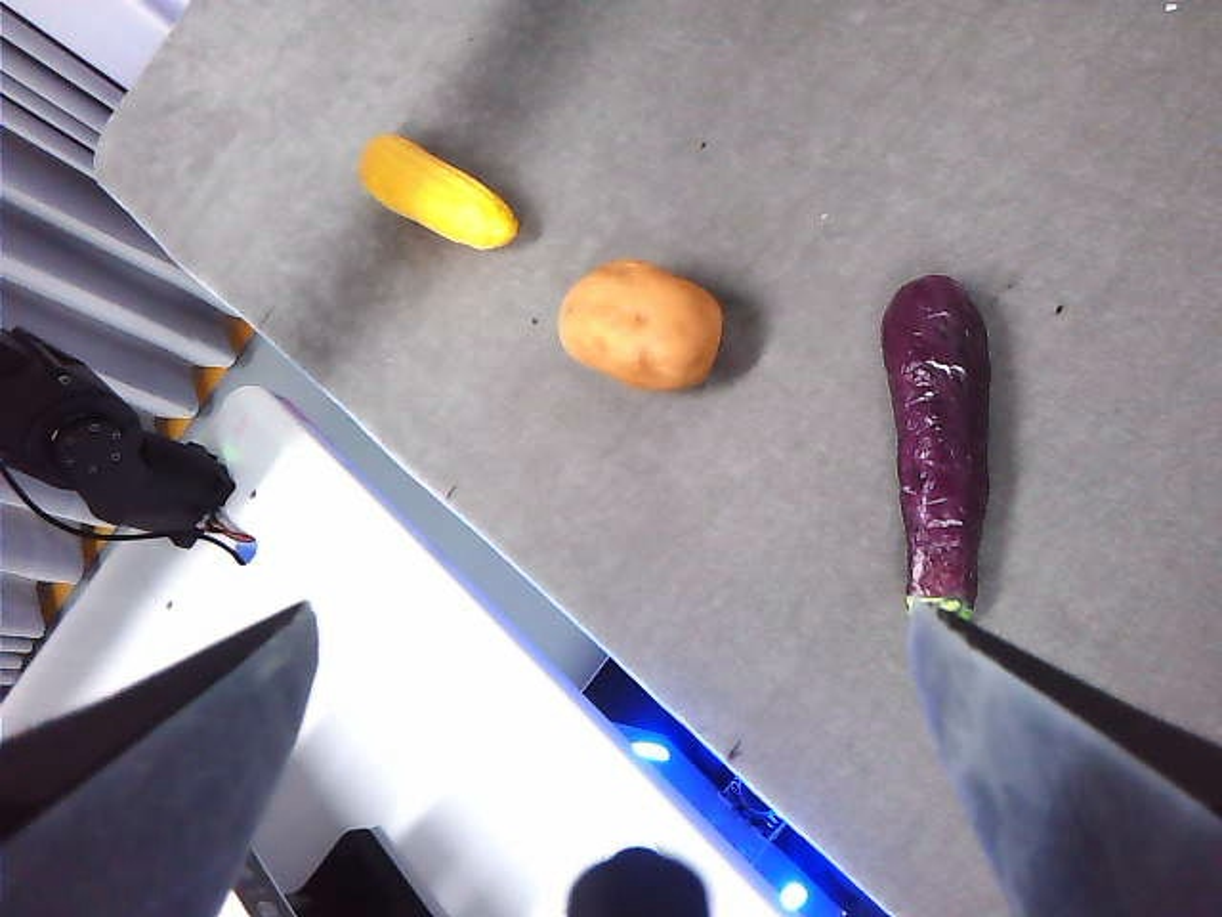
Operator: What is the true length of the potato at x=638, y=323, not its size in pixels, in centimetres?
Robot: 8.6
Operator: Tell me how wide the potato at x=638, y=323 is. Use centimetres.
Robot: 5.8
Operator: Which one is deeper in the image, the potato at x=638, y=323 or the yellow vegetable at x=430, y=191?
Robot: yellow vegetable
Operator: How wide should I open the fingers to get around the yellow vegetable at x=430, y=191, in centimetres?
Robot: 4.1
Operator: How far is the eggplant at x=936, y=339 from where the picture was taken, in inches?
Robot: 14.7
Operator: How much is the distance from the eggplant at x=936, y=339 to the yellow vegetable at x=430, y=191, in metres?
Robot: 0.316
